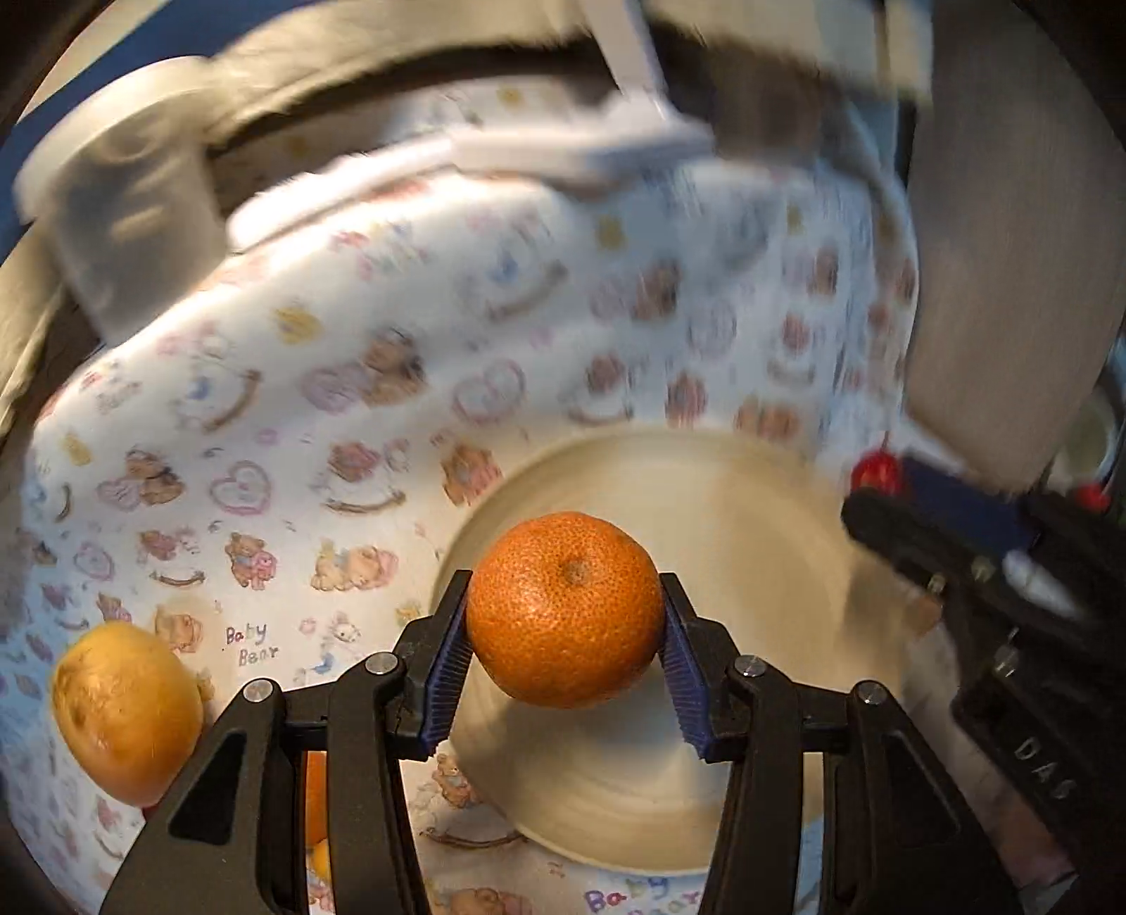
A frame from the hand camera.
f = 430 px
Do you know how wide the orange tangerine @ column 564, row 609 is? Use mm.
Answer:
About 46 mm
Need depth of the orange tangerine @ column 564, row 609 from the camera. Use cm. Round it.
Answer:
About 8 cm
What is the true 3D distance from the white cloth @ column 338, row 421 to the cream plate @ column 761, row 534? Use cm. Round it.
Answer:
About 20 cm
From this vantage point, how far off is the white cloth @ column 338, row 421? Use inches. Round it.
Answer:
About 7 in
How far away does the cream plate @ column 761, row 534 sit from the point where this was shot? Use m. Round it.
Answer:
About 0.19 m
